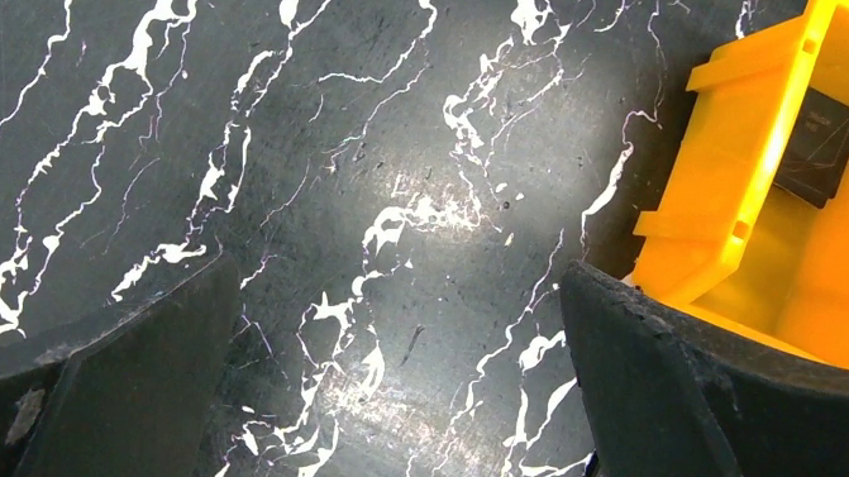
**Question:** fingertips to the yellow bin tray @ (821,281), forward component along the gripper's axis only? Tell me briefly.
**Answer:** Still 7.8 cm.

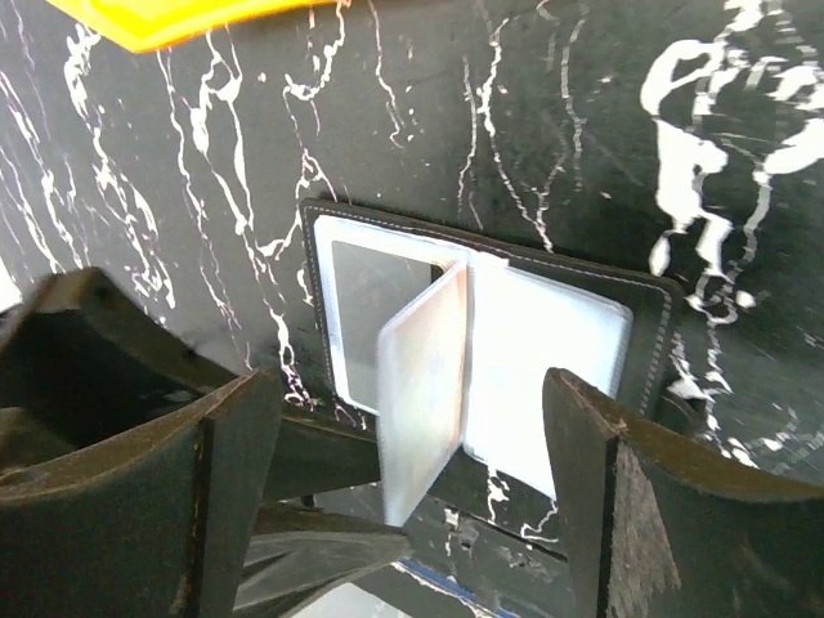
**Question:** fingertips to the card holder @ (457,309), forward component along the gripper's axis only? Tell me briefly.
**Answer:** Still 5.2 cm.

